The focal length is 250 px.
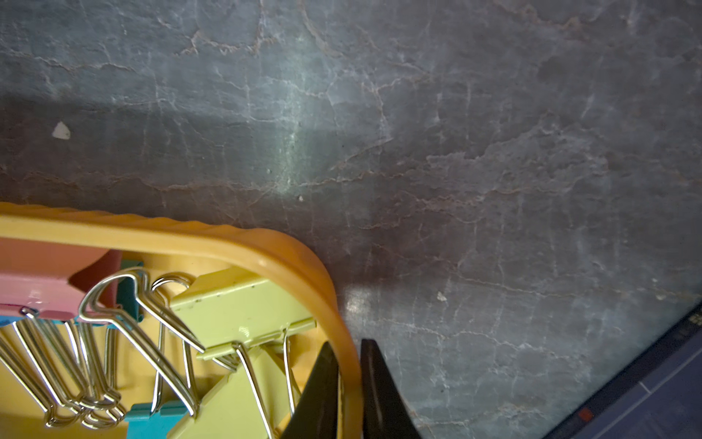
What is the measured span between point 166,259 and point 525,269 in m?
0.196

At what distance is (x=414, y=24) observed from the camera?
0.121m

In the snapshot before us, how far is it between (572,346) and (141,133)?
268 millimetres

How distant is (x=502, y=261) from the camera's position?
0.456 feet

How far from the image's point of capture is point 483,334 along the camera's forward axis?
0.145m

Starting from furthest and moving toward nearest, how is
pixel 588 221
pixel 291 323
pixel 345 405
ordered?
pixel 588 221
pixel 291 323
pixel 345 405

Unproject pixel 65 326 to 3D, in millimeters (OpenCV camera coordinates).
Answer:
(-151, 55, 132)

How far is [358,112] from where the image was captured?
0.419ft

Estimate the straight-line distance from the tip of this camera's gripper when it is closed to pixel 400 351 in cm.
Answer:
6.5

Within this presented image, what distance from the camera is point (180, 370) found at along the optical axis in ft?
0.460

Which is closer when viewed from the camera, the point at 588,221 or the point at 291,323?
the point at 291,323

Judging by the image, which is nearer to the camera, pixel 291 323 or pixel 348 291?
pixel 291 323

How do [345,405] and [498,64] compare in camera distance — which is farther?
[498,64]

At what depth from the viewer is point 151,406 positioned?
5.32 inches

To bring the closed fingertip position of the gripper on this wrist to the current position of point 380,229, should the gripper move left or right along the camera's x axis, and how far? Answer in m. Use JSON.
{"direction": "right", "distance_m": 0.018}

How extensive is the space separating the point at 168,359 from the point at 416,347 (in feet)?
0.472

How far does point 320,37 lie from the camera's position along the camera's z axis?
0.402ft

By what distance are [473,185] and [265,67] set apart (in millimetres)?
123

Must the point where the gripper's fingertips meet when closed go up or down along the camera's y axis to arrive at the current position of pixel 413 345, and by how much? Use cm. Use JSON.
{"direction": "down", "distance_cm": 2.1}

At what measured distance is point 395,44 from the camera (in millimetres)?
123

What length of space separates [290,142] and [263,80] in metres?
0.032

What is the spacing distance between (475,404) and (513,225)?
0.347ft

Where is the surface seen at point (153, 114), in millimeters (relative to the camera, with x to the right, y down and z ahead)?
(-100, -49, 128)

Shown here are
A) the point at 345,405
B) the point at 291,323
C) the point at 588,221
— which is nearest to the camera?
the point at 345,405

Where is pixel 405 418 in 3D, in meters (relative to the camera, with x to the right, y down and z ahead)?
(0.015, 0.048, 0.063)

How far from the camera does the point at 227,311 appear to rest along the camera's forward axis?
108mm

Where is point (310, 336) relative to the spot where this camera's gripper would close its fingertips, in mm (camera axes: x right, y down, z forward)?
(-21, 11, 41)
